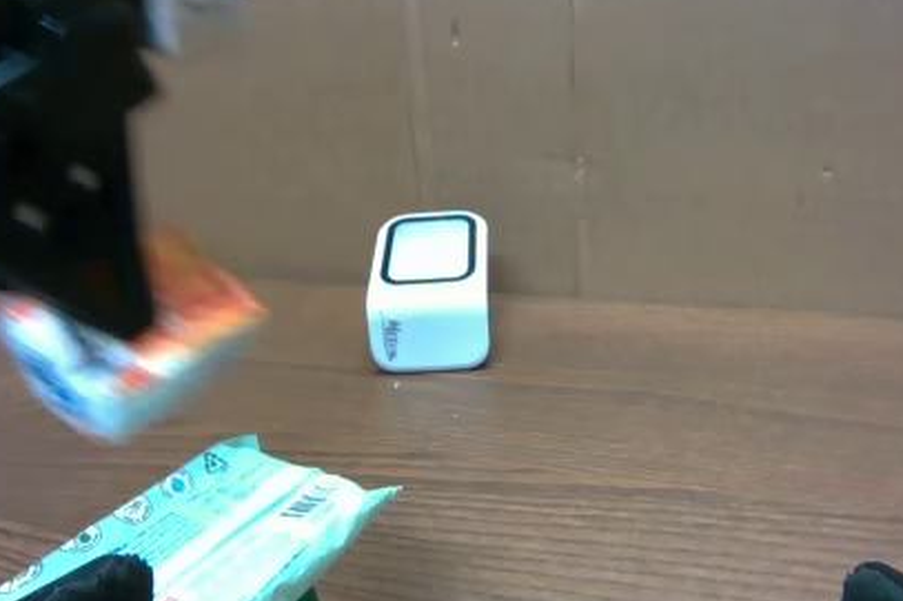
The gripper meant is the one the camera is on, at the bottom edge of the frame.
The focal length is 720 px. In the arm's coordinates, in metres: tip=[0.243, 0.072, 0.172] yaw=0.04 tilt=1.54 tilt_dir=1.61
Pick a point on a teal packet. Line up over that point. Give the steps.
Teal packet: at (245, 524)
Where the gripper would land: below the picture
Gap right in the picture ≈ -0.088 m
Gap up in the picture ≈ 0.110 m
Picture right, in the arm's axes = (cos(yaw), sin(yaw)) = (cos(0.04), sin(0.04)) = (0.999, 0.040)
Picture up, in the arm's axes = (-sin(yaw), cos(yaw)) = (-0.040, 0.999)
Move = gap right × picture right + gap up × picture up = -0.088 × (0.999, 0.040) + 0.110 × (-0.040, 0.999) = (-0.092, 0.106) m
Goal = tip + move = (0.243, 0.072) + (-0.092, 0.106) = (0.151, 0.178) m
Distance to move = √((-0.092)² + 0.106²) = 0.140 m
Lined up to begin with (within 0.02 m)? 0.140 ≥ 0.02, so no
